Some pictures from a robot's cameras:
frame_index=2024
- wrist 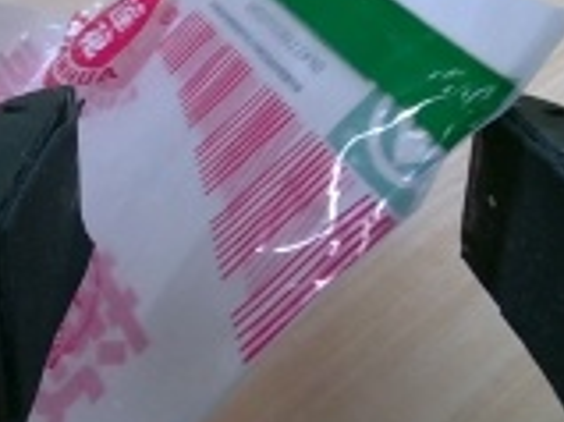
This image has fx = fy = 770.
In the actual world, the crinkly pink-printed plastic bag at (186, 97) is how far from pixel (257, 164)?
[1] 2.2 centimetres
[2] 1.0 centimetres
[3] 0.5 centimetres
[1]
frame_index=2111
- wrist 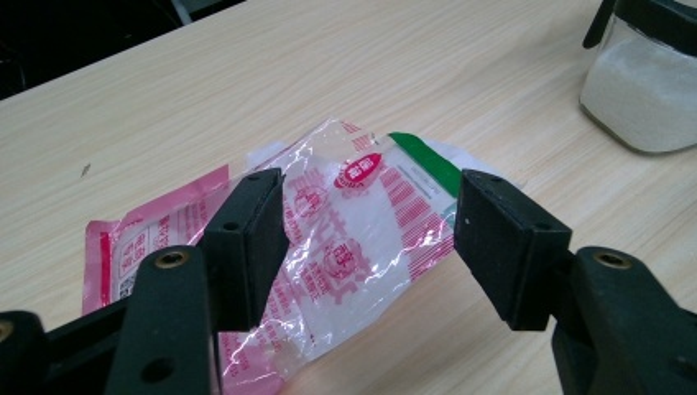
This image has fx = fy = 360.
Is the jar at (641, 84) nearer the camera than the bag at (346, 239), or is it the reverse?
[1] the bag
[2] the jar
[1]
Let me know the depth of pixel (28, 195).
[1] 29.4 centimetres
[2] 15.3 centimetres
[1]
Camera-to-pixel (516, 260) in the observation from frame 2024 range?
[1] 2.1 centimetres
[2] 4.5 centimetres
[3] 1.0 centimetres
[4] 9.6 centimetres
[4]
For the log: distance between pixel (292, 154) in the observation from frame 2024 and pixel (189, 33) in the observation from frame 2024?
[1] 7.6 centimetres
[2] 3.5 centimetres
[2]
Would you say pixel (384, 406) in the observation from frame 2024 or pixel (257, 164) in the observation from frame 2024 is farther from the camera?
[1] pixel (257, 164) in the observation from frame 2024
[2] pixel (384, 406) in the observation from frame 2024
[2]
